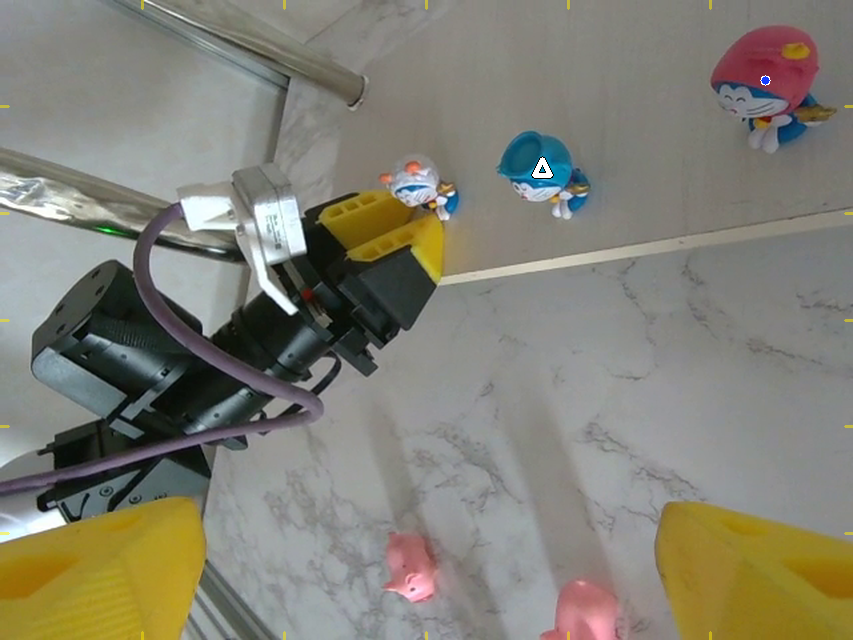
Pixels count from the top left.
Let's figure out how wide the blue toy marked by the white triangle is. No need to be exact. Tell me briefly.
That'd be about 28 mm.
